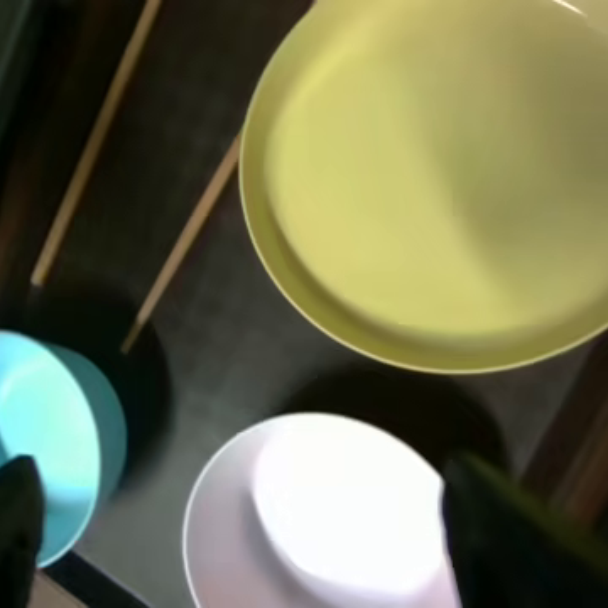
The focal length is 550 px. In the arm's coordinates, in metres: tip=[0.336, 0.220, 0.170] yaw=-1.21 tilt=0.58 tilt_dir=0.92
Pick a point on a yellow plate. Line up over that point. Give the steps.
Yellow plate: pixel (478, 154)
Where the gripper would land: (354, 394)
Offset right in the picture ~ 0.056 m
Offset up in the picture ~ 0.109 m
Picture right, in the arm's axes = (cos(yaw), sin(yaw)) = (cos(-1.21), sin(-1.21)) = (0.353, -0.936)
Picture up, in the arm's axes = (-sin(yaw), cos(yaw)) = (0.936, 0.353)
Move = offset right * picture right + offset up * picture up = 0.056 * (0.353, -0.936) + 0.109 * (0.936, 0.353) = (0.122, -0.014) m
Target = tip + move = (0.336, 0.220) + (0.122, -0.014) = (0.458, 0.206) m
Length of the move = sqrt(0.122**2 + (-0.014)**2) = 0.123 m
Already lined up (within 0.02 m)? 0.123 >= 0.02, so no
